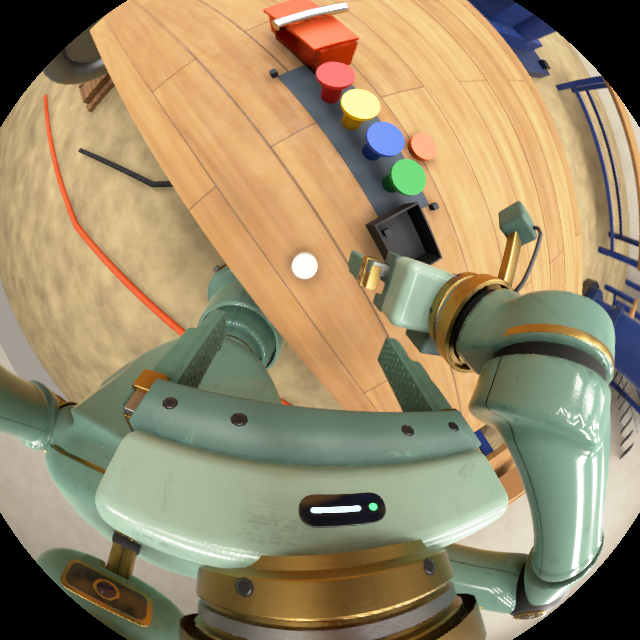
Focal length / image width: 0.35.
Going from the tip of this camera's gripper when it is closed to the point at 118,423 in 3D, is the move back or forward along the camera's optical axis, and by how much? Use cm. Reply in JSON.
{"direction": "forward", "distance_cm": 3.4}

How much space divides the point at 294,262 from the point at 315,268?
0.038m

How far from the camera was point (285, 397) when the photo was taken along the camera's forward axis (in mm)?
1551

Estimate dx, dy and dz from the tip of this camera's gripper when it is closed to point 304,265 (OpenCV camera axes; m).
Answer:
(-0.017, -0.105, 0.226)

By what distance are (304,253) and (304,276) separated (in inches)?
1.58

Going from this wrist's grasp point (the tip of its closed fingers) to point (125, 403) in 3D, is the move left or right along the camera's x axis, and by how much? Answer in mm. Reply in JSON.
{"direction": "left", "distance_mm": 57}

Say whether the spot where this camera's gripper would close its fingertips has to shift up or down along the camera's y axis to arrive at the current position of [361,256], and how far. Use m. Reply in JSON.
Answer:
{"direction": "up", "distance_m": 0.071}

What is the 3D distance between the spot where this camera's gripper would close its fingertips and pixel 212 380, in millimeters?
276

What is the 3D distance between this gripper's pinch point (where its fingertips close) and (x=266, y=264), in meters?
0.287

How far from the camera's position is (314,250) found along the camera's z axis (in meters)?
0.395

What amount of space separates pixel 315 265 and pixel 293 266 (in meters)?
0.038

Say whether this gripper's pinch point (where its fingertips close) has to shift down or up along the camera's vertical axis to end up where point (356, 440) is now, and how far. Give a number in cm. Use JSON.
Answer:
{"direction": "down", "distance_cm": 2.1}

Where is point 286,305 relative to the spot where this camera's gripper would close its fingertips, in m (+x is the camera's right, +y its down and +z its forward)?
(-0.056, -0.040, 0.284)

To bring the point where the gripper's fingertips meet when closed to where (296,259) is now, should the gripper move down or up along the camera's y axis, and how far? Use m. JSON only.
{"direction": "up", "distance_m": 0.115}

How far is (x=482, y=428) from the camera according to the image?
2.092 meters

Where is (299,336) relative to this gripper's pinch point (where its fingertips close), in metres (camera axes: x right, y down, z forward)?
(-0.034, 0.022, 0.314)

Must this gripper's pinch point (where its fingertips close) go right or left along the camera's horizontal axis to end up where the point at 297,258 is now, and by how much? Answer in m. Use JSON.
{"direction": "left", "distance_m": 0.029}

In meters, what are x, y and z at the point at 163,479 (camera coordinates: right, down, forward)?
(-0.032, 0.033, 0.030)

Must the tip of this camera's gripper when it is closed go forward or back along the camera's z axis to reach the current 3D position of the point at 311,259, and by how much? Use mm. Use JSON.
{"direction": "forward", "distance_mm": 222}

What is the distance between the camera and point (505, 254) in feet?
0.368
